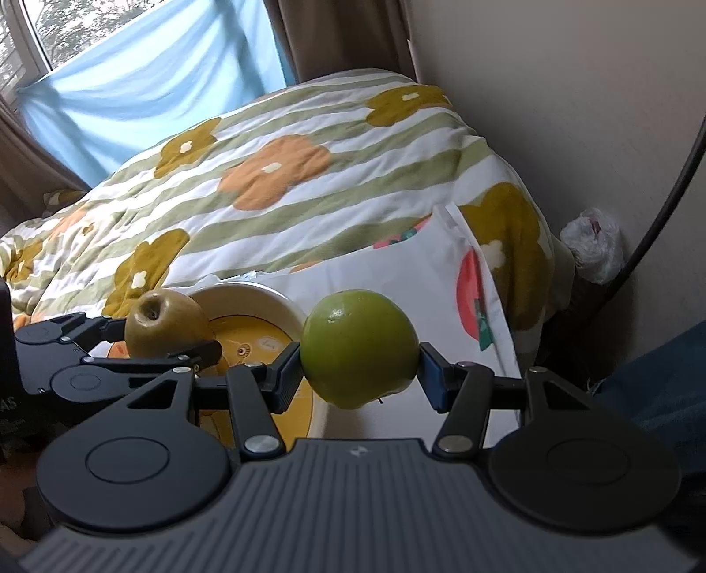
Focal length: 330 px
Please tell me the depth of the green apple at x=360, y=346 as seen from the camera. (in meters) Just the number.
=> 0.116
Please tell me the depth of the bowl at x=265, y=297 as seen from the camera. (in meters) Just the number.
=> 0.253
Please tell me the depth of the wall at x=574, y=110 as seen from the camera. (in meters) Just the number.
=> 0.508
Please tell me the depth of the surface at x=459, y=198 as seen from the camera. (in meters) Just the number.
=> 0.553
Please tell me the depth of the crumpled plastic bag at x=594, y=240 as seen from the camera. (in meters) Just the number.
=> 0.546
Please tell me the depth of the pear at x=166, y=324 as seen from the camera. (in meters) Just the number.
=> 0.199
